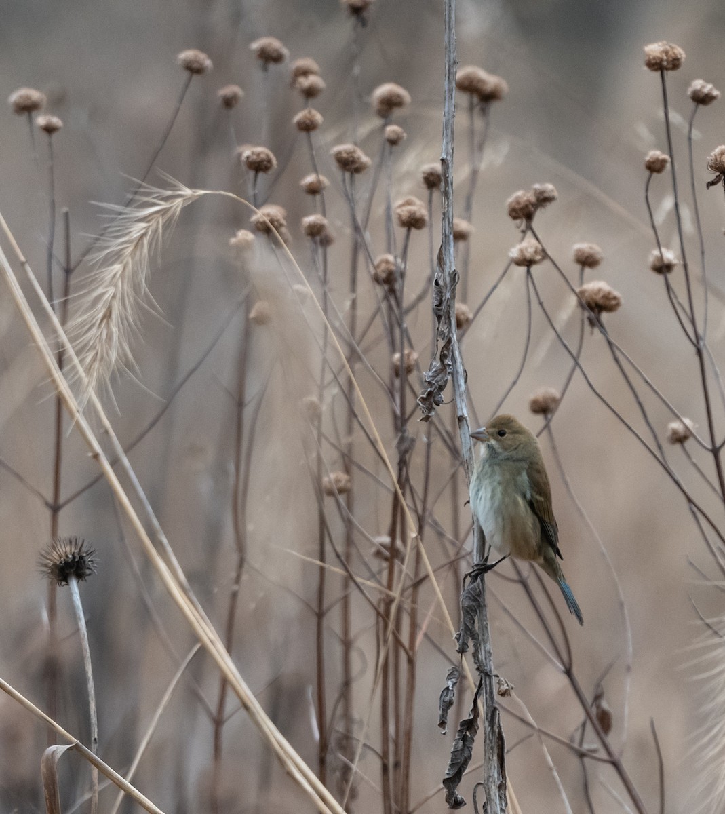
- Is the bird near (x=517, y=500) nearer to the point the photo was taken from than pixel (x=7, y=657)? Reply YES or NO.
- YES
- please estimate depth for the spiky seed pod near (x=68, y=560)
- That's 59.4 cm.
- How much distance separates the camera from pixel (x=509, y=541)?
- About 68.5 cm from the camera.
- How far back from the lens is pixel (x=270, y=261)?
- I'd say 75.4 cm.
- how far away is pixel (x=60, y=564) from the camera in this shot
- Approximately 59.4 cm.
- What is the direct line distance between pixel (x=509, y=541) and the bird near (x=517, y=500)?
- Estimated: 2.5 cm.
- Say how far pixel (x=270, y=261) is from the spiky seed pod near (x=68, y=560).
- About 24.9 cm.
